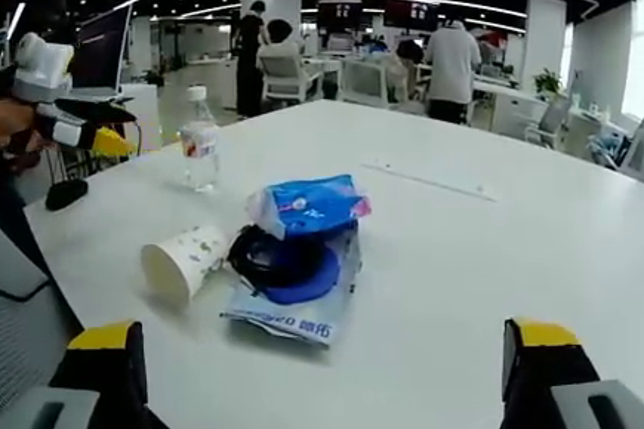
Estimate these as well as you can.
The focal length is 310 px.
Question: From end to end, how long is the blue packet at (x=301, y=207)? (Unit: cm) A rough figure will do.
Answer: 14 centimeters

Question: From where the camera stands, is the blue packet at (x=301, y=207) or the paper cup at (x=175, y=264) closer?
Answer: the paper cup

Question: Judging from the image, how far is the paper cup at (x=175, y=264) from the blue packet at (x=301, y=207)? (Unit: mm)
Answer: 154 millimeters

